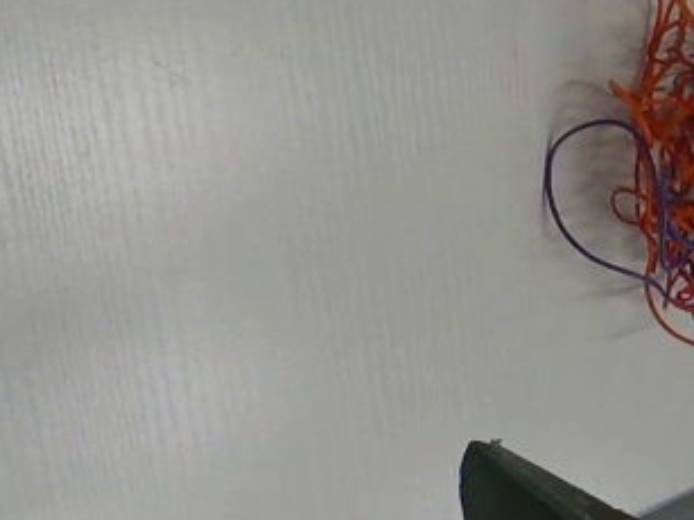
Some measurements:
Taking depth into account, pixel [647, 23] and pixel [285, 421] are 0.20 metres apart.
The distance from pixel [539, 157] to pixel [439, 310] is 0.07 metres.
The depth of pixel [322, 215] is 0.29 metres.
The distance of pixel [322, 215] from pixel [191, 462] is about 0.09 metres.
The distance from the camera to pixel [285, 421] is 0.29 metres.
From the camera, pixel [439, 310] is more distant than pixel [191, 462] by 0.05 metres.
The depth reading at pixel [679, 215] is 0.33 metres.
